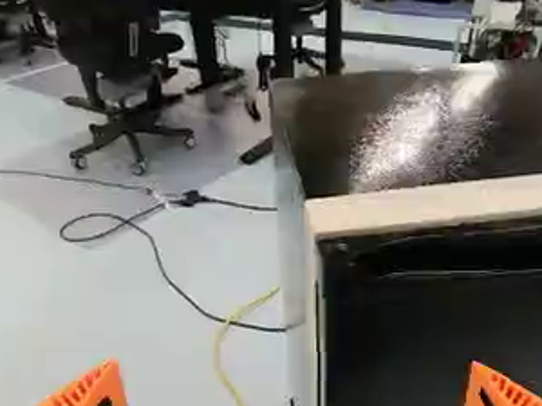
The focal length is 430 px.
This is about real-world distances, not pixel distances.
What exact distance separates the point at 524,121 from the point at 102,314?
1.303m

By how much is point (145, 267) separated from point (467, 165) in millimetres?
1377

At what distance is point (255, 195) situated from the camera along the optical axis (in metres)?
1.989

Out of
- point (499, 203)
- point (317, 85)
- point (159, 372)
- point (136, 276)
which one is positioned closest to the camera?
point (499, 203)

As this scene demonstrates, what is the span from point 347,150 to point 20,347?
128.4cm

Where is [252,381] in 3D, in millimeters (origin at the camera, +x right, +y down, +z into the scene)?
(-52, 483, 1099)

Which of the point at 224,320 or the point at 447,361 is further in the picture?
the point at 224,320

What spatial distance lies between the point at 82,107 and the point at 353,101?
304.3 cm

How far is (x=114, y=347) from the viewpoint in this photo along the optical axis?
1.247 meters

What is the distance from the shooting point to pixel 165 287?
1471mm

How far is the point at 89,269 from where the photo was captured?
1.595 m

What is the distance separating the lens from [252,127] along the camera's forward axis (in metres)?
2.738

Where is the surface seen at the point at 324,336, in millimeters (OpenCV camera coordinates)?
(43, 108, 330)

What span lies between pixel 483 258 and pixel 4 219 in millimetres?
2124

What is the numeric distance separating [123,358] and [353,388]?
103.1cm

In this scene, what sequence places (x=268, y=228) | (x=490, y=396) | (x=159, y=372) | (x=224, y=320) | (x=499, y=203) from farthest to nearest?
(x=268, y=228) → (x=224, y=320) → (x=159, y=372) → (x=499, y=203) → (x=490, y=396)

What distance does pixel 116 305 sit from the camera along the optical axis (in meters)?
1.409

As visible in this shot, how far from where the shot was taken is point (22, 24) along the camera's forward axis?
4968mm

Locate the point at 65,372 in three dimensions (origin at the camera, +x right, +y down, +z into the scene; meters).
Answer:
(-0.580, 0.482, 1.182)

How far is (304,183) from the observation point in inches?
14.96

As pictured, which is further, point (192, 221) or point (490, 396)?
point (192, 221)

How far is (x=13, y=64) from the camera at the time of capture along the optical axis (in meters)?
4.518
